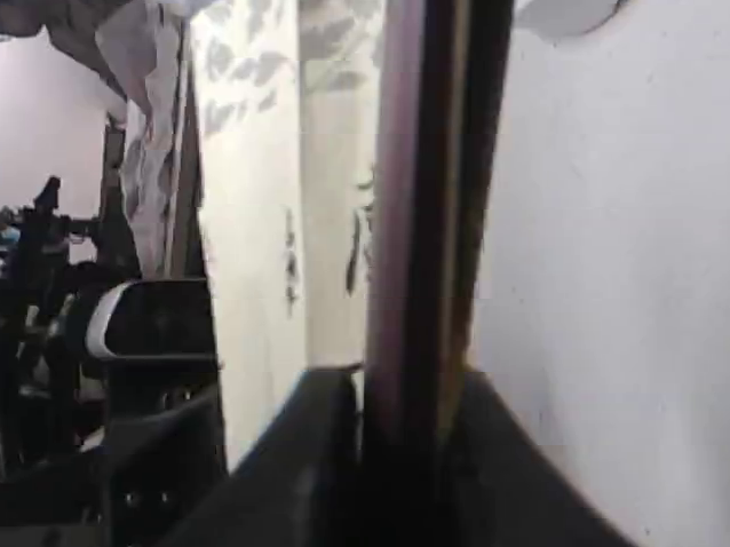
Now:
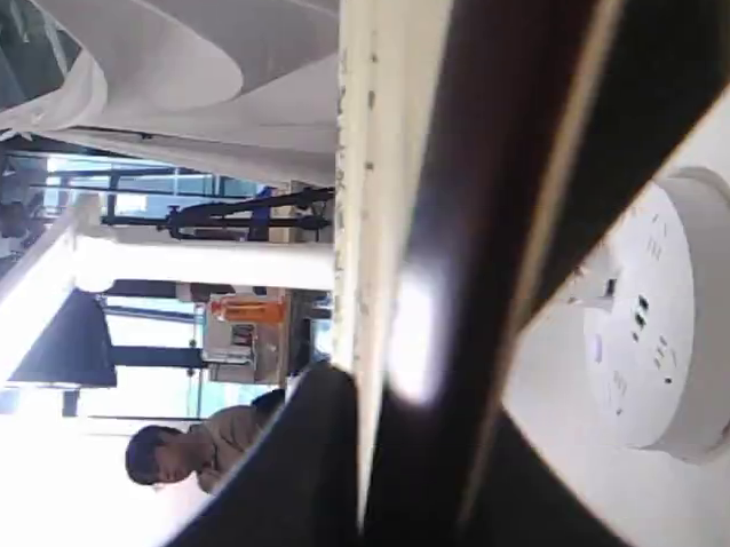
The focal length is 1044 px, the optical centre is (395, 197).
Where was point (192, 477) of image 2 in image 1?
[42, 34]
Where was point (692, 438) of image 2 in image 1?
[576, 8]
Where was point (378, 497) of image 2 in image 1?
on the gripper
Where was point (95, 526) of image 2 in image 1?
out of view
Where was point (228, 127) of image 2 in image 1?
out of view
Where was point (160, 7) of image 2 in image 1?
out of view
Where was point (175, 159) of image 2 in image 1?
out of view
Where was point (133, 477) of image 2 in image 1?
out of view
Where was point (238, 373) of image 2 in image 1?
out of view
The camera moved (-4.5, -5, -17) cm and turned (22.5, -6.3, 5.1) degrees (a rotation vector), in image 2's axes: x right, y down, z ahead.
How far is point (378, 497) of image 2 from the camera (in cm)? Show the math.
Match in image 1: it moves with the camera, so can't triangulate
Depth: about 8.5 cm
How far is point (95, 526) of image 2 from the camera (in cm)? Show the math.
Match in image 1: out of view, so can't triangulate
Depth: about 381.8 cm
